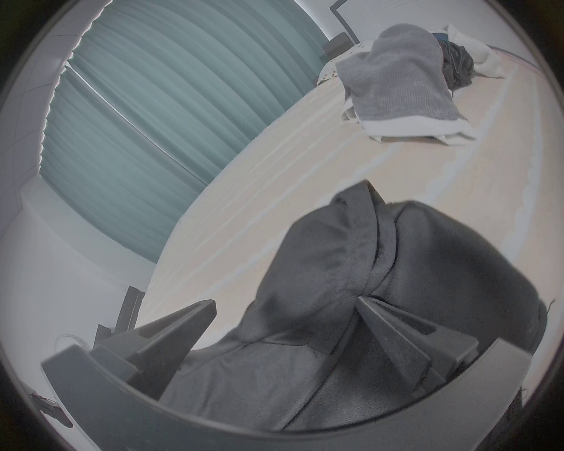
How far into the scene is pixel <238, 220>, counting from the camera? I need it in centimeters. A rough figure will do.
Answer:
29 centimeters.
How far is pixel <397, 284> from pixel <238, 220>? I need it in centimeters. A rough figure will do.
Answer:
27 centimeters.
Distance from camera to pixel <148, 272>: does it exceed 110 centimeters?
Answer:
Yes.
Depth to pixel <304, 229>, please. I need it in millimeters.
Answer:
128 millimeters.
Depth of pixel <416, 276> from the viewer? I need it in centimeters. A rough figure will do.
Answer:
7 centimeters.
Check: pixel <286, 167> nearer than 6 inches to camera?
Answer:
No.
